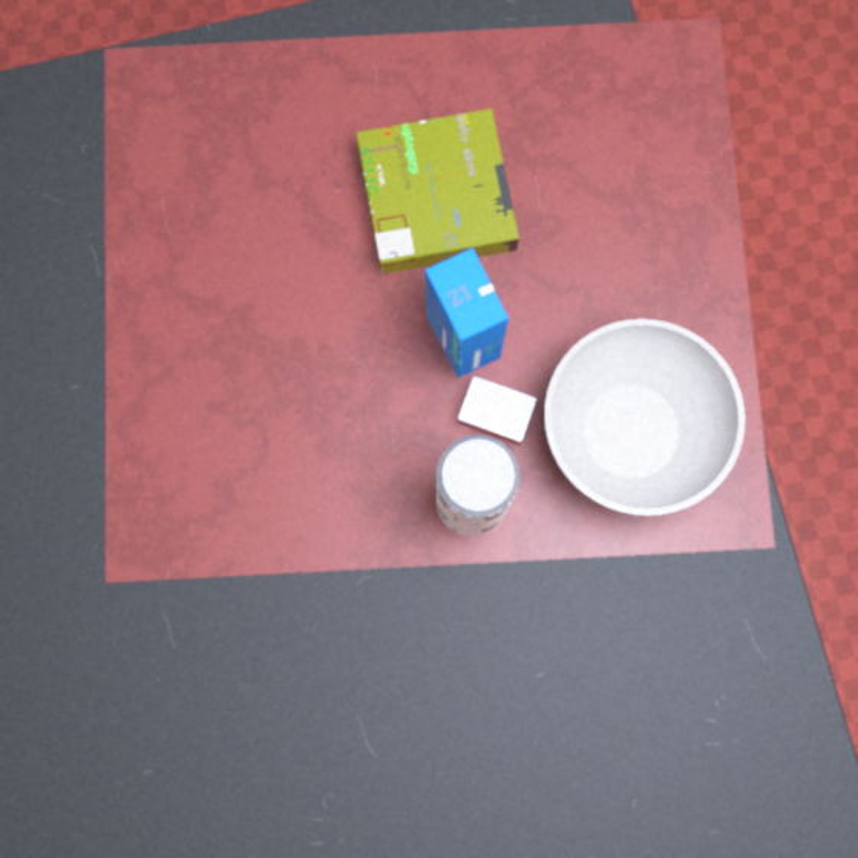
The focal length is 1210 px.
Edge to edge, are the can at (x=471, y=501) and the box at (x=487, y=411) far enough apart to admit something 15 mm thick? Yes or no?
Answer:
Yes
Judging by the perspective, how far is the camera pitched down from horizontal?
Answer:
79 deg
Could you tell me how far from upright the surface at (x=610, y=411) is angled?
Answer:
90 deg
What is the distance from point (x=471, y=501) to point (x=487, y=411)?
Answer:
142 mm
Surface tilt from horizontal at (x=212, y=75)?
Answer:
0 deg
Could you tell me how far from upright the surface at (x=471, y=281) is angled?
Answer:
90 deg
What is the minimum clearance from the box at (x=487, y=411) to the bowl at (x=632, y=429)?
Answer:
18 mm
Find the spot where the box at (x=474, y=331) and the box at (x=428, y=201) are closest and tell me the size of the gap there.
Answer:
29 mm
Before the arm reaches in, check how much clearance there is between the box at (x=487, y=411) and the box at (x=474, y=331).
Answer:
7 mm
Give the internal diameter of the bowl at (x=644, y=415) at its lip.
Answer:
132 mm
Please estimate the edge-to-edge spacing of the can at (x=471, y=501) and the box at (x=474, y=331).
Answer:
67 mm
